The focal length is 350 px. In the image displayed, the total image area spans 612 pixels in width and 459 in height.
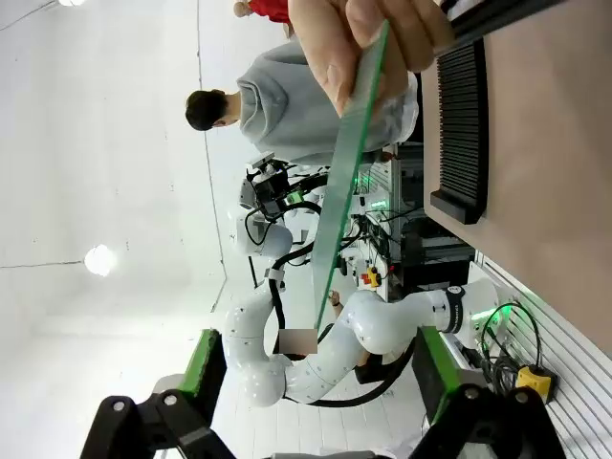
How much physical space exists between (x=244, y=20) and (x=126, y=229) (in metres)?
3.507

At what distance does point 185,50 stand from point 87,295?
153.95 inches

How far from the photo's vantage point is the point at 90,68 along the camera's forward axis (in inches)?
150.08

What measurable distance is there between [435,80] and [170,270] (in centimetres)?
515.0

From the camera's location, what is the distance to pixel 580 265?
35.6 cm

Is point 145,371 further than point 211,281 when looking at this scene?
No

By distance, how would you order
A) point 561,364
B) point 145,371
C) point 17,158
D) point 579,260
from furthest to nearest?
point 17,158
point 145,371
point 561,364
point 579,260

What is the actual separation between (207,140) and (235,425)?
139.72 inches

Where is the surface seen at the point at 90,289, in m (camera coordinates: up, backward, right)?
(-0.853, -4.732, -3.482)

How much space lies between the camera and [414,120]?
127.5 cm

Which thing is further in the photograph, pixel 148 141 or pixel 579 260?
pixel 148 141

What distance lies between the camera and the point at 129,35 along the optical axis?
3764 millimetres

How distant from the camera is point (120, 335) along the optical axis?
380.7 cm

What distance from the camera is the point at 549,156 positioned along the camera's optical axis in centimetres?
40.7

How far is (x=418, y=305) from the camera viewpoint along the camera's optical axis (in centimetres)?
82.2

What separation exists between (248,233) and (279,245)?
0.366ft

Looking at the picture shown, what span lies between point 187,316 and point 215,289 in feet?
2.628

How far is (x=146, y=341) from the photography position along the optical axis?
3.763 metres

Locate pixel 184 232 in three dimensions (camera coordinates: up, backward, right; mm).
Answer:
(50, -4943, -1842)

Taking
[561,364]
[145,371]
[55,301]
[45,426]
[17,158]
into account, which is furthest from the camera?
[55,301]

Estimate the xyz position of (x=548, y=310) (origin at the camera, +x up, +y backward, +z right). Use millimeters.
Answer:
(-160, -602, 520)

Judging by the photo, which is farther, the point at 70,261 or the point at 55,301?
the point at 70,261

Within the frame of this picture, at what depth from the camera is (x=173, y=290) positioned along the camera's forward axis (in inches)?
194.97
